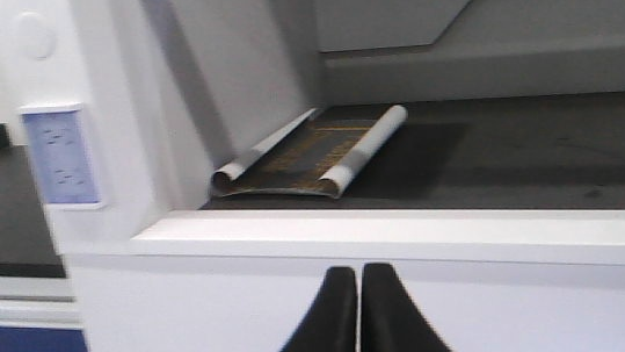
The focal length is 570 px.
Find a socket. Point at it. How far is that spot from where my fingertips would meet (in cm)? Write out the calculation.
Where the fingertips would meet: at (359, 299), depth ~ 12.0 cm
Socket: at (60, 158), depth ~ 60.8 cm
Ahead = object depth - fingertip depth = 60.8 - 12.0 = 48.8 cm
Right of the fingertips ~ -31.3 cm
Down from the fingertips ~ -2.7 cm
Straight-line distance = sqrt(ahead**2 + right**2 + down**2) = sqrt(48.8**2 + (-31.3)**2 + (-2.7)**2) = 58.0 cm
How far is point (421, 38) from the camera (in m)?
1.260
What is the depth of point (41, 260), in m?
0.806
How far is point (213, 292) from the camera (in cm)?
63.6
